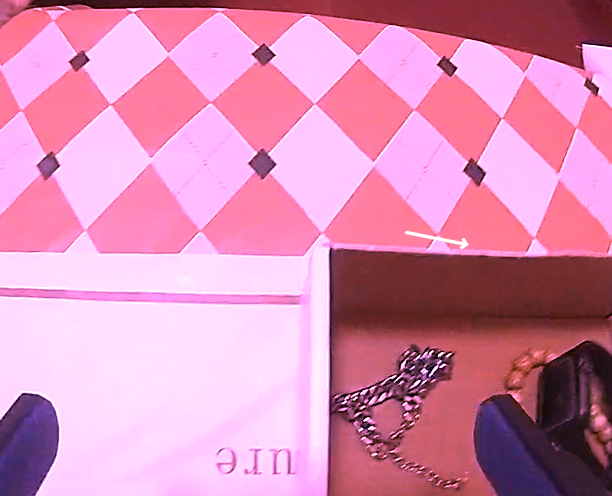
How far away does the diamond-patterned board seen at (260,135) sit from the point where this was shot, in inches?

10.9 inches

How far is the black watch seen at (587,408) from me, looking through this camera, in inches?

7.4 inches

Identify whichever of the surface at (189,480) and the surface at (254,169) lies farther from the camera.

the surface at (254,169)

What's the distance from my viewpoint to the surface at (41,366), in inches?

8.3 inches

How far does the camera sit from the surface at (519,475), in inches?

3.5 inches

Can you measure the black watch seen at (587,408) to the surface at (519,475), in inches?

5.1 inches

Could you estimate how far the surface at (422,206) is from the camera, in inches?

10.5 inches

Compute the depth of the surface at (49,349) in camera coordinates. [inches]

8.5 inches

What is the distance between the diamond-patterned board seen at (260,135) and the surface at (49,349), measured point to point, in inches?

6.2 inches

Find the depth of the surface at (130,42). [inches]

11.8 inches

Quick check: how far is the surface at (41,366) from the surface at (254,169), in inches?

5.8 inches

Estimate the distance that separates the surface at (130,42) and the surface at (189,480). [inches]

10.4 inches

